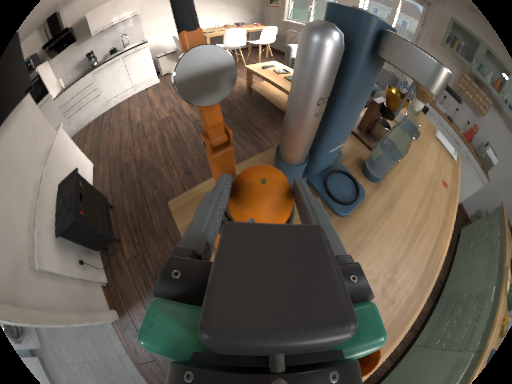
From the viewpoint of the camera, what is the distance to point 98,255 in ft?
3.393

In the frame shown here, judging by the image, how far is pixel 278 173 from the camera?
161 millimetres

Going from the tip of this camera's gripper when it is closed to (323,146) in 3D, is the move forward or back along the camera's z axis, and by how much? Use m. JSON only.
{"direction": "forward", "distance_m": 0.152}

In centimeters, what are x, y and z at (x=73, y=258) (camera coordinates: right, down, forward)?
(-135.1, 49.2, 70.1)

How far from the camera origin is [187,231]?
8.9cm

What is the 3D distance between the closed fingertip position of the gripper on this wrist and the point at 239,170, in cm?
27.2

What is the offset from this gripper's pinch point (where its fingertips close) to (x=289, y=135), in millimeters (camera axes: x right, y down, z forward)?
(51, -87, 112)

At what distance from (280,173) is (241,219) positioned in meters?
0.057

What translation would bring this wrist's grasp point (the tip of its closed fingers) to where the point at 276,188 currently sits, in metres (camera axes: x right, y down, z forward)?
(0.012, 0.005, -0.020)

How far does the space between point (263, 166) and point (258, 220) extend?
0.052 metres

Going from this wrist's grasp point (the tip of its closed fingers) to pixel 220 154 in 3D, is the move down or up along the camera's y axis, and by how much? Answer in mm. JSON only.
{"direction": "up", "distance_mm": 37}

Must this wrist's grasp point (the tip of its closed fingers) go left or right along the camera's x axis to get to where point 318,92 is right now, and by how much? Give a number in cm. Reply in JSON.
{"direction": "right", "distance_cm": 7.7}

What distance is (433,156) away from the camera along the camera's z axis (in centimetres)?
53.1

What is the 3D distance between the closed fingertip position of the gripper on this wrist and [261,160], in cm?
29.1

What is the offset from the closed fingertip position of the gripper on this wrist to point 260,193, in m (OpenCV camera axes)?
(-0.002, 0.009, -0.024)

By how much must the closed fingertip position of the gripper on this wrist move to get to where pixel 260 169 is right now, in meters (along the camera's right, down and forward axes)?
(-0.002, -0.012, -0.011)

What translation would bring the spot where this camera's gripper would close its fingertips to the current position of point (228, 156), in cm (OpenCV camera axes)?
(-4.1, -3.6, 4.6)

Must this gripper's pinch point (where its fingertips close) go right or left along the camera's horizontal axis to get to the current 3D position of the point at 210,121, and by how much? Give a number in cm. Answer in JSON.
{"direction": "left", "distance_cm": 5.4}

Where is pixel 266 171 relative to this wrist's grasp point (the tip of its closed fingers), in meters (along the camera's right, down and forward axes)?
(0.003, -0.010, -0.013)

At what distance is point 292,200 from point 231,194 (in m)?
0.058
